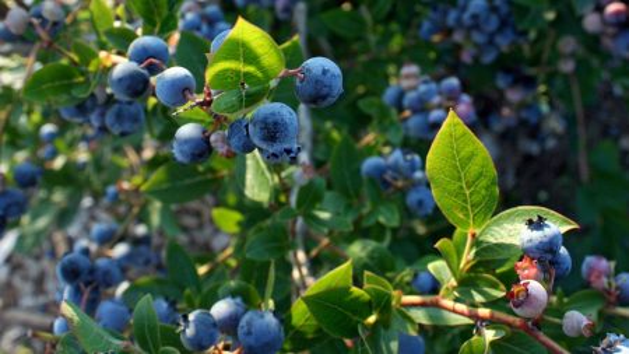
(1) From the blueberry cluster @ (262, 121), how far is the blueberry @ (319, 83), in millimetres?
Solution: About 23 mm
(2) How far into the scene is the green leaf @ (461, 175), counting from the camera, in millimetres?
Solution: About 369 mm
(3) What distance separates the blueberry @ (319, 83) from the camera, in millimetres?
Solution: About 347 mm
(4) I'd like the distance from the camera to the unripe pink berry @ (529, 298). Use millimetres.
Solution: About 355 mm
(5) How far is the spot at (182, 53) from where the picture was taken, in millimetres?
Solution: About 413 mm
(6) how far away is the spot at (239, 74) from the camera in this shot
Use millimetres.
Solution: About 341 mm
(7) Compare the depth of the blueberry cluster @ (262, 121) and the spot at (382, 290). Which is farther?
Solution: The spot at (382, 290)
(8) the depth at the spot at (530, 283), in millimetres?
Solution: About 358 mm
